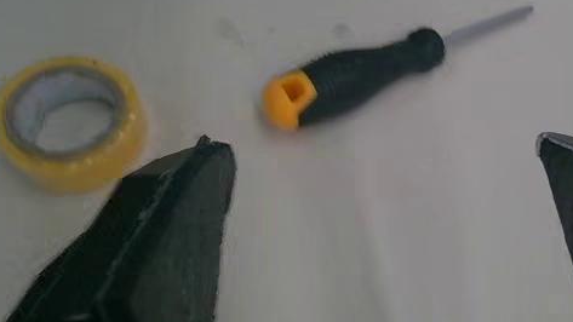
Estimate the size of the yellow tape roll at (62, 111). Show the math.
Physical span ~ 5.1 cm
Edges: (41, 63), (97, 186)
Apparent span = sqrt((97 - 41)**2 + (186 - 63)**2) = 135 px
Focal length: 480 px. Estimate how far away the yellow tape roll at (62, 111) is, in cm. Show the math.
Depth = focal length * physical span / apparent span = 480 * 5.1 / 135 = 18.1 cm
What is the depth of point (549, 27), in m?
0.271
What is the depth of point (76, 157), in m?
0.166
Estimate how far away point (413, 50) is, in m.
0.223
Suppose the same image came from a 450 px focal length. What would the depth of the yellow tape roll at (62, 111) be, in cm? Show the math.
Depth = focal length * physical span / apparent span = 450 * 5.1 / 135 = 17.0 cm
